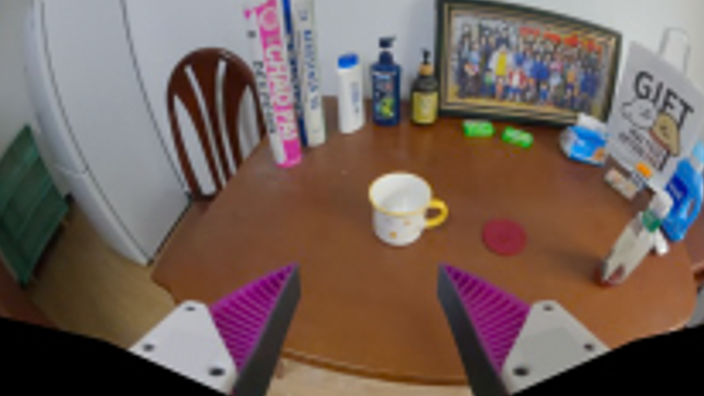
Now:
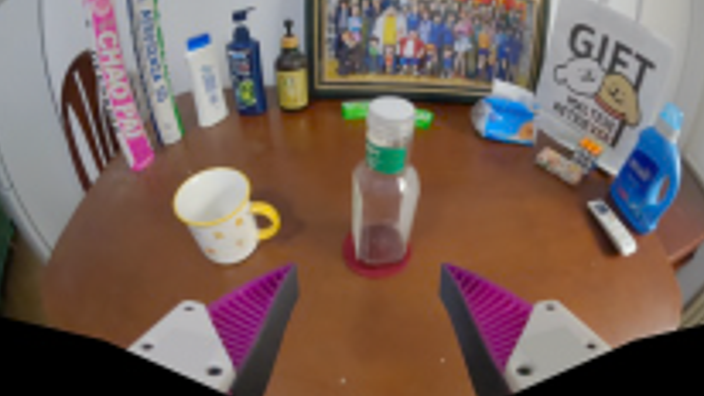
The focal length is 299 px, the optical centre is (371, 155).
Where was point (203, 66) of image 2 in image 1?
[352, 82]
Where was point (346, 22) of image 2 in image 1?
[468, 54]
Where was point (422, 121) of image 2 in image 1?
[523, 141]
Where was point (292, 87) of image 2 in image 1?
[425, 106]
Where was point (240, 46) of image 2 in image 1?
[384, 67]
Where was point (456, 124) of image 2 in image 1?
[547, 145]
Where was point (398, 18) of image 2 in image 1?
[508, 55]
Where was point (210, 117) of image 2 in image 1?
[351, 125]
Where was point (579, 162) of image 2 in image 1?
[634, 181]
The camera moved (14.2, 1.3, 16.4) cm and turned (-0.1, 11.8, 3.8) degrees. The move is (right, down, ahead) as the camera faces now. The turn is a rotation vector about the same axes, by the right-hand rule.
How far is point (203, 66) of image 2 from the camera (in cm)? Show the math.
Match in image 1: (352, 82)
Lens distortion: too large to triangulate
Depth by eye ≈ 52.4 cm
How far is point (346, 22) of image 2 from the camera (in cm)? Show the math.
Match in image 1: (468, 54)
Lens distortion: too large to triangulate
Depth by eye ≈ 62.9 cm
